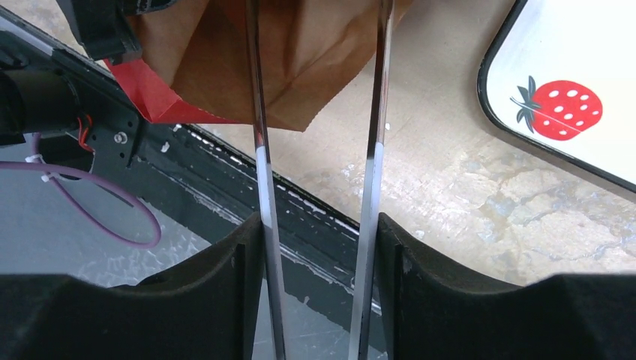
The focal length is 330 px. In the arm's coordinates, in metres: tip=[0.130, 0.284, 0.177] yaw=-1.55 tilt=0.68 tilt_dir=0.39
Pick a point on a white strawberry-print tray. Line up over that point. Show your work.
White strawberry-print tray: at (557, 75)
Going straight down, the gripper lands at: (372, 156)
Gap right in the image ≈ 0.138 m
Gap up in the image ≈ 0.069 m
Image right, in the arm's axes = (cos(yaw), sin(yaw)) = (cos(-1.55), sin(-1.55)) = (0.021, -1.000)
Image up, in the arm's axes = (-sin(yaw), cos(yaw)) = (1.000, 0.021)
Move = gap right × image right + gap up × image up = 0.138 × (0.021, -1.000) + 0.069 × (1.000, 0.021) = (0.072, -0.137) m
Target = tip + move = (0.130, 0.284) + (0.072, -0.137) = (0.202, 0.147) m
Length of the move = √(0.072² + (-0.137)²) = 0.155 m
Lined up already (within 0.02 m)? 0.155 ≥ 0.02, so no
